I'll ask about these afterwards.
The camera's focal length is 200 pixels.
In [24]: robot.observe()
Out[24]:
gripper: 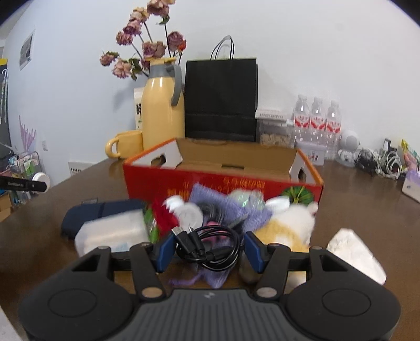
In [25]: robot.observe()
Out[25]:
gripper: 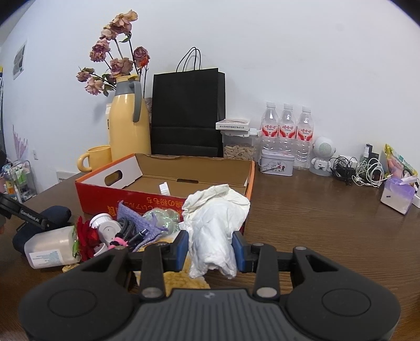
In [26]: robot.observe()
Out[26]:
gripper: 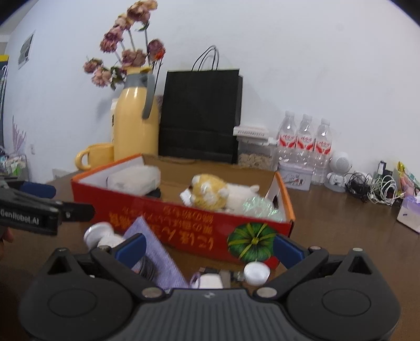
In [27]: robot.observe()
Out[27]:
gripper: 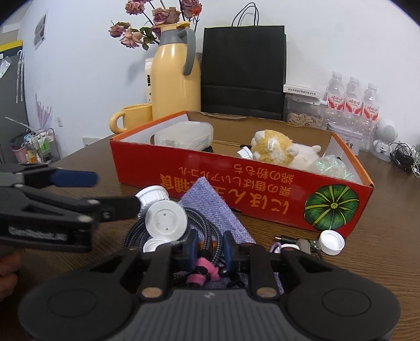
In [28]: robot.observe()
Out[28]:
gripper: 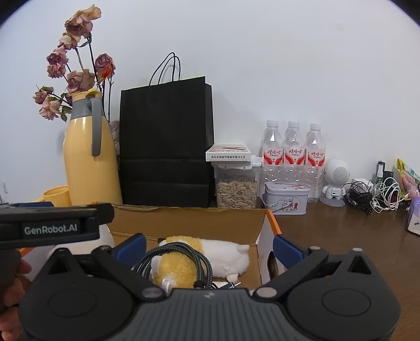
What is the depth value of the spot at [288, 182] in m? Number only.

0.484

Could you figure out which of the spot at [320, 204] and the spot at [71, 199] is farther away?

spot at [320, 204]

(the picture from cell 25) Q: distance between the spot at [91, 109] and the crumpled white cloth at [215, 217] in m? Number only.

1.049

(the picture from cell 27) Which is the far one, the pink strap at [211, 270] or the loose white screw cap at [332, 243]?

loose white screw cap

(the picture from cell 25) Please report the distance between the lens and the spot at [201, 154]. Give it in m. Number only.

0.650

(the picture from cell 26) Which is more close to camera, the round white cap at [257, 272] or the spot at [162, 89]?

round white cap at [257, 272]

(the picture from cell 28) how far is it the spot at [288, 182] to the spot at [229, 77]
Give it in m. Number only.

0.338

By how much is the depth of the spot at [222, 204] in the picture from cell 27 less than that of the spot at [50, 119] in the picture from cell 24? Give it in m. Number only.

0.840

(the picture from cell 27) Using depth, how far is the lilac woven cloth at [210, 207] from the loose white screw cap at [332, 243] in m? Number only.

0.133

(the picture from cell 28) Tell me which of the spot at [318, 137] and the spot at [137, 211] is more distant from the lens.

spot at [318, 137]

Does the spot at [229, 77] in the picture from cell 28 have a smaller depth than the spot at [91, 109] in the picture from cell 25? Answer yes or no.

Yes.

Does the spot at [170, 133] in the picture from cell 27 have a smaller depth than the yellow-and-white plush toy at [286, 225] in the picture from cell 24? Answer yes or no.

No.

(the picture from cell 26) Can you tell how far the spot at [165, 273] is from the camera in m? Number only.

0.188

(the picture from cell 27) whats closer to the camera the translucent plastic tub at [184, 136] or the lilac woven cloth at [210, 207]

lilac woven cloth

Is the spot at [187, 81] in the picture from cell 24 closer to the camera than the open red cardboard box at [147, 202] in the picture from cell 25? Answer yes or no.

No.

